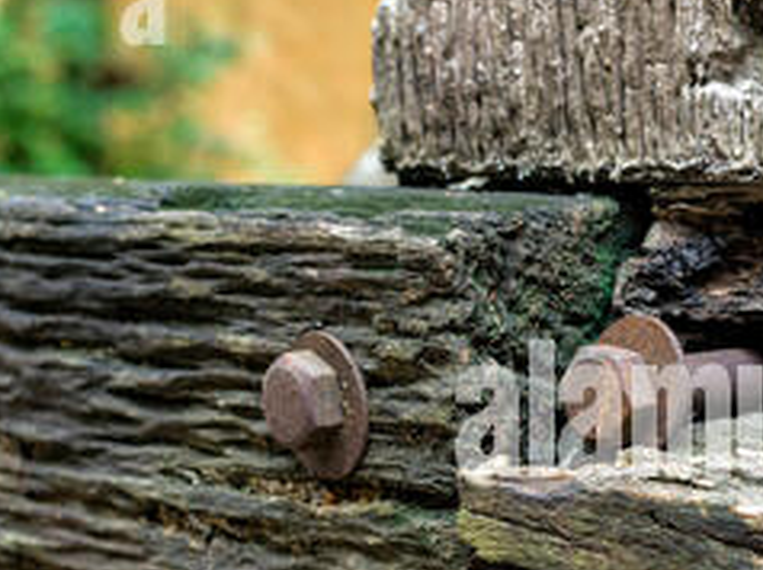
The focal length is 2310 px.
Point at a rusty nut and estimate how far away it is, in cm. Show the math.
Location: (318, 405)
Edge pixels: (302, 337), (335, 478)
Size in pixels = √((335 − 302)² + (478 − 337)²) = 145 px
Physical size ≈ 5.1 cm
Distance = focal length × physical size ÷ size in pixels = 2310 × 5.1 ÷ 145 = 81.2 cm
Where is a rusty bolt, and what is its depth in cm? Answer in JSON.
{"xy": [649, 389], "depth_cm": 77.9}
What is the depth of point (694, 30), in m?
0.814
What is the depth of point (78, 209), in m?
0.899
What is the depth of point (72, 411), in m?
0.916
